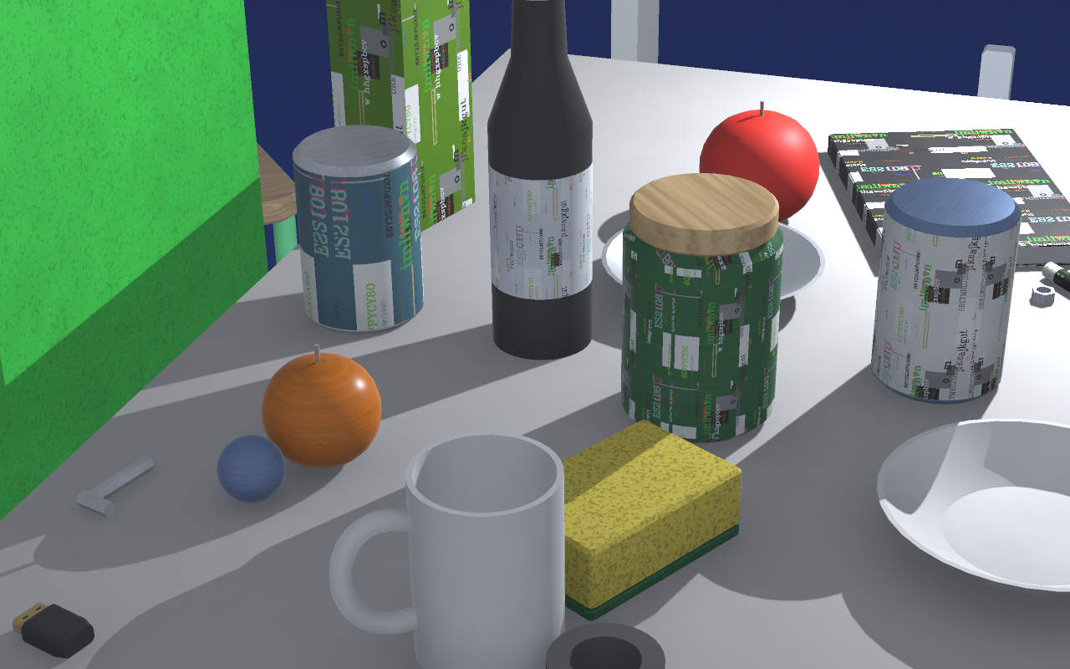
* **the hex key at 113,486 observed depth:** 0.95 m
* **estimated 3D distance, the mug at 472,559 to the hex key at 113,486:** 0.26 m
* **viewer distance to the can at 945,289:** 0.99 m
